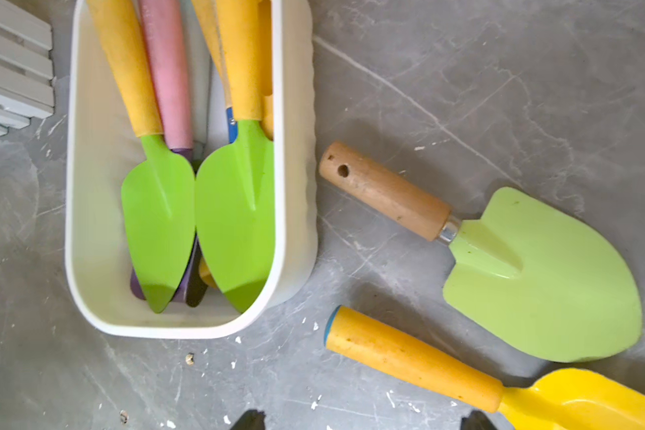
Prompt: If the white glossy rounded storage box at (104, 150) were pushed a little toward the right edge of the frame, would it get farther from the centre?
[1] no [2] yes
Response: [1] no

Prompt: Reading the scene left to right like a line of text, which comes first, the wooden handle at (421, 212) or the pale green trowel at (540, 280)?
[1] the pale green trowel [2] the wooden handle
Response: [2] the wooden handle

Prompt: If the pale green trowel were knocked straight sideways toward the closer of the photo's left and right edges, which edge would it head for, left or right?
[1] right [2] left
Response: [1] right

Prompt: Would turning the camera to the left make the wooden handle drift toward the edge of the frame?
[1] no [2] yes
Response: [2] yes

